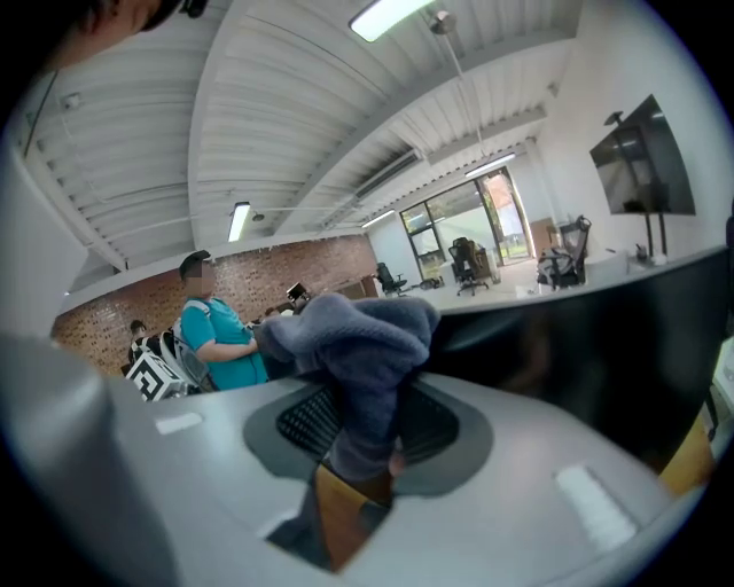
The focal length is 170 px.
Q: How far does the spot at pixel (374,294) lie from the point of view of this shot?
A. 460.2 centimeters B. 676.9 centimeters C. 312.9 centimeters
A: C. 312.9 centimeters
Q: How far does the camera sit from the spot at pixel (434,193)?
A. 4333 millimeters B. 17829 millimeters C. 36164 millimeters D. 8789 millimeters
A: A. 4333 millimeters
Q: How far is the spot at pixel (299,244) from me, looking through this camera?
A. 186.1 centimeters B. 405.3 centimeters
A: B. 405.3 centimeters
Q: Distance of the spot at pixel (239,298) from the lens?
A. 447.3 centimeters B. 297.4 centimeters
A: B. 297.4 centimeters
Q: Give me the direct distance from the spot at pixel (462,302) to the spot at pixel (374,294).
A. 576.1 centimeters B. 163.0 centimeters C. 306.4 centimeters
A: B. 163.0 centimeters
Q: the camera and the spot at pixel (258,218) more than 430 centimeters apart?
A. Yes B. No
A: B. No
